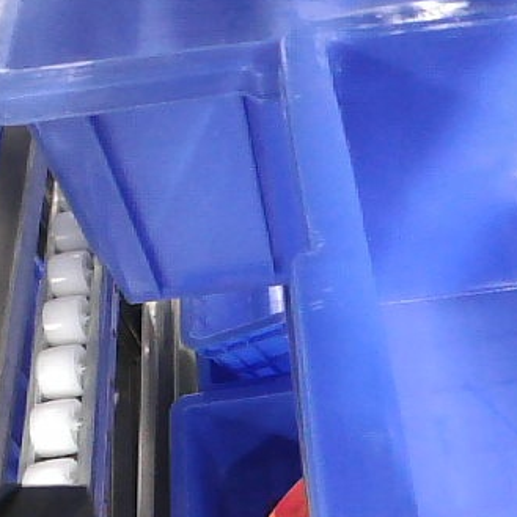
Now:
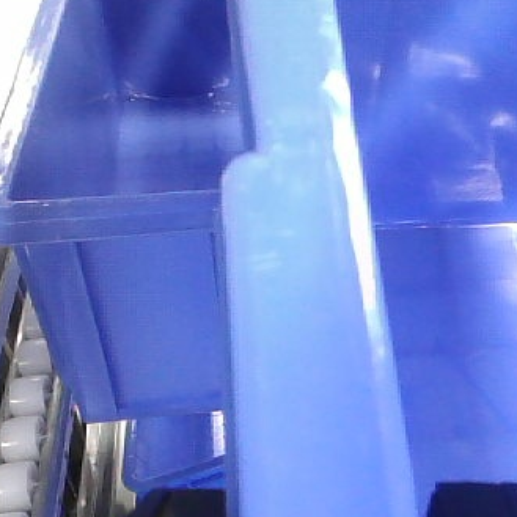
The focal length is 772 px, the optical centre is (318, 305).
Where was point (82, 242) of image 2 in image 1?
[98, 116]
